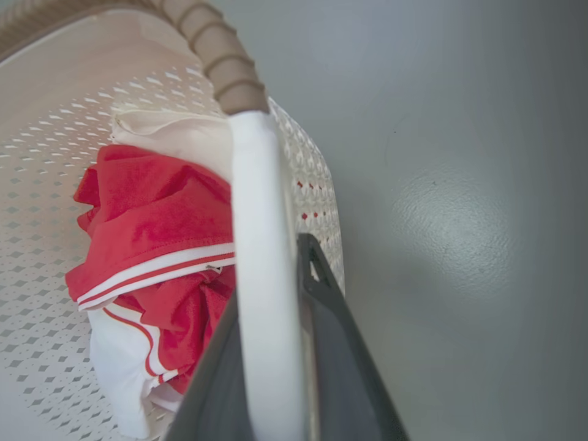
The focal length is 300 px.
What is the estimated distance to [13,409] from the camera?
0.196 metres

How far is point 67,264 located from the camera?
25.1 centimetres

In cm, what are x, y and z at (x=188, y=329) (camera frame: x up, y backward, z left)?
(-6.7, -17.8, 6.5)

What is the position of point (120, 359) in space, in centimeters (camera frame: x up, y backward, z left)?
(-9.7, -19.6, 12.0)

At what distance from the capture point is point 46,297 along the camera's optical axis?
240 mm

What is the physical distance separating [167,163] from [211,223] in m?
0.055

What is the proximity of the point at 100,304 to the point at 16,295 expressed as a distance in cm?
10.6

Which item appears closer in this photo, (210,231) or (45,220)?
(210,231)

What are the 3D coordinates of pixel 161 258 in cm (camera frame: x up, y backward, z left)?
(-2.2, -16.5, 7.5)

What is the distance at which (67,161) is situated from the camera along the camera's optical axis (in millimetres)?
225

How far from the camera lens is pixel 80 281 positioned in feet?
0.627

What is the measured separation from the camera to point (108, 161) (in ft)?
0.653

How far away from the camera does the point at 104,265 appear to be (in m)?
0.177

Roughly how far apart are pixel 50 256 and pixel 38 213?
0.039 meters

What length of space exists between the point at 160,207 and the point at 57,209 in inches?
5.69

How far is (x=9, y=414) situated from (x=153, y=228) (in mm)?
187

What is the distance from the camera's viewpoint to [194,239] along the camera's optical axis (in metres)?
0.169

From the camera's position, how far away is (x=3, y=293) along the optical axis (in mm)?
220

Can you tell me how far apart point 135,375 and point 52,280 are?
128 millimetres
